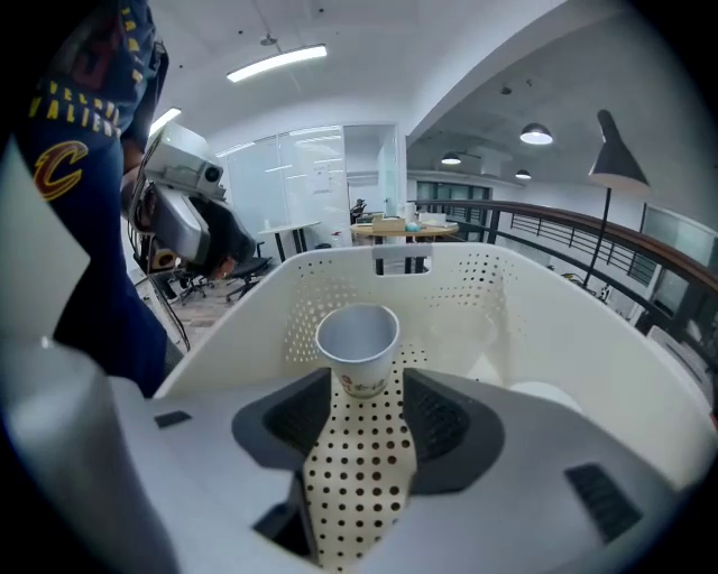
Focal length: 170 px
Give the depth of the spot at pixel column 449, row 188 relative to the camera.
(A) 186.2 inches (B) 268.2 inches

A

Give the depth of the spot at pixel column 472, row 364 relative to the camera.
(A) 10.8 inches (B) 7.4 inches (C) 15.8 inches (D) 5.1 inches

B

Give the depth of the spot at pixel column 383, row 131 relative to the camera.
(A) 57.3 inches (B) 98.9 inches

B

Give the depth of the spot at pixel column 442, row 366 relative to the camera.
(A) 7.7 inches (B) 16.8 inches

A

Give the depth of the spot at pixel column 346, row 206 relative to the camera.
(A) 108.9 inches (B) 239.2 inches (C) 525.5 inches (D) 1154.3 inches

A

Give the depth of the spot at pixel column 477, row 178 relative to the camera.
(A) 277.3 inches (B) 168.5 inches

B

